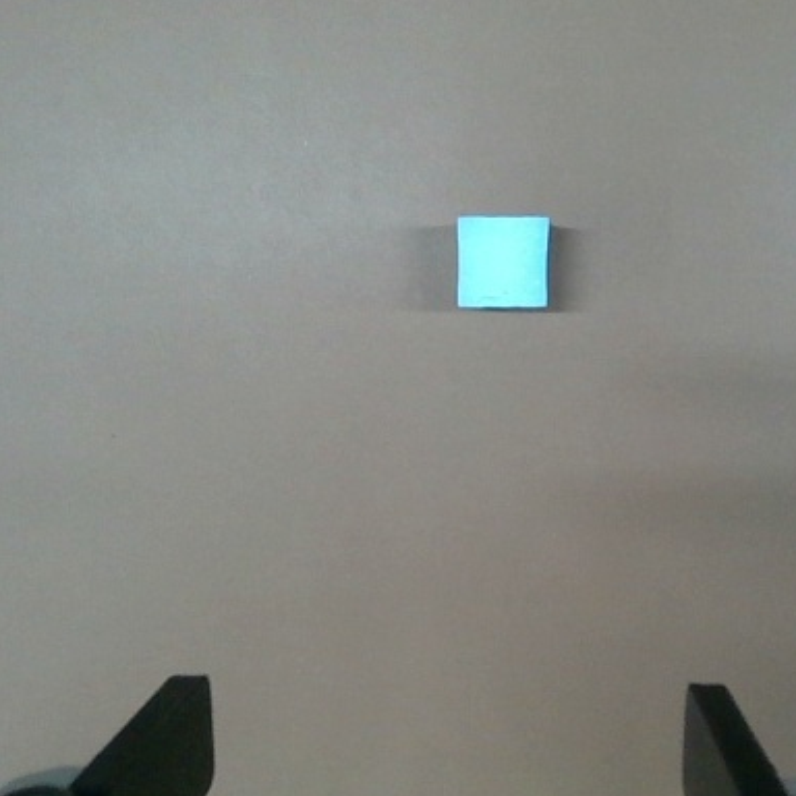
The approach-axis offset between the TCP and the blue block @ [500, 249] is 15.0 inches.
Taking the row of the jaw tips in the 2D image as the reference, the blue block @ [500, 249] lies above it.
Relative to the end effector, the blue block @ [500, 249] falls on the right.
